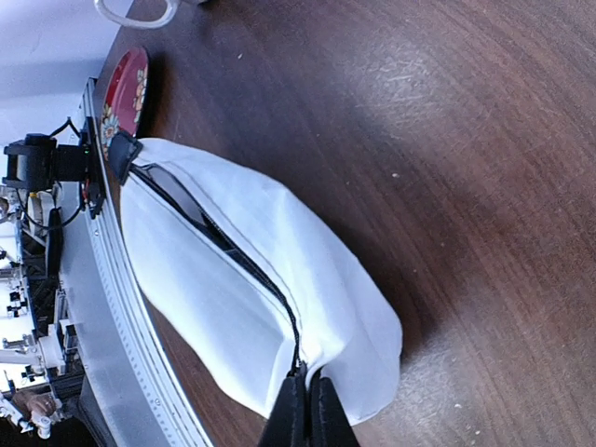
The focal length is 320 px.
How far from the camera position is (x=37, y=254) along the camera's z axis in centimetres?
280.5

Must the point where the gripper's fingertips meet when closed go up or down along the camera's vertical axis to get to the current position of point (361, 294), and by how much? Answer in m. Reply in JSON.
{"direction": "up", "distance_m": 0.025}

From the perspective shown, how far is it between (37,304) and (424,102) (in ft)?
12.965

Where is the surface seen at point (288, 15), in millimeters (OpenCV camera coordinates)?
(-11, -150, 197)

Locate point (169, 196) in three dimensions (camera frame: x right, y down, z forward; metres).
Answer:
(-0.072, -0.013, 0.159)

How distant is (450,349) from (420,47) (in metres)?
0.160

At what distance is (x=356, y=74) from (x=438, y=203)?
0.287ft

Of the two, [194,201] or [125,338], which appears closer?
[194,201]

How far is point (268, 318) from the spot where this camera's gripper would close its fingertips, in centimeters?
4.8

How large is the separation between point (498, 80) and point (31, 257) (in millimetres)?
4200

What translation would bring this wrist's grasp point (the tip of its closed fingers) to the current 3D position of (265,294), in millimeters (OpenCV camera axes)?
(-18, -22, 44)

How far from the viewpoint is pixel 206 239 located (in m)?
0.149

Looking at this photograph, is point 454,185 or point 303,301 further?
point 454,185

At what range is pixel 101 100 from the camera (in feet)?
1.451

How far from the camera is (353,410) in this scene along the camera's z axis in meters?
0.104

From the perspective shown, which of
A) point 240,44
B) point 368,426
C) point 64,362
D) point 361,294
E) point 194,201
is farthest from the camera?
point 64,362

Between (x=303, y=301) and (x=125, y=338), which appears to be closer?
(x=303, y=301)

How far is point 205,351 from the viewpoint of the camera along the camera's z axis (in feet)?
0.477

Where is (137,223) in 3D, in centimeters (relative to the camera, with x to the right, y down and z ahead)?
(-9.7, 0.1, 16.8)

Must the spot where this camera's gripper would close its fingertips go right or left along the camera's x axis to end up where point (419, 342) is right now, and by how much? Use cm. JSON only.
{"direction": "right", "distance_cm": 6.0}

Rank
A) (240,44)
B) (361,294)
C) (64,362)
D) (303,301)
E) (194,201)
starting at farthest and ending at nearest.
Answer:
(64,362) > (240,44) > (194,201) > (361,294) > (303,301)

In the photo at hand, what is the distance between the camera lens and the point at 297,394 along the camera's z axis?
7.8 centimetres

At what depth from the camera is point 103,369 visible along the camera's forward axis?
0.502m

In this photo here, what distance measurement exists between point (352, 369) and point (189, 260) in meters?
0.097

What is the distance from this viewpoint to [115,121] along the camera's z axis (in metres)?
0.371

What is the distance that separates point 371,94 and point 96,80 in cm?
62.5

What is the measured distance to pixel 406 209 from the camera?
0.512 feet
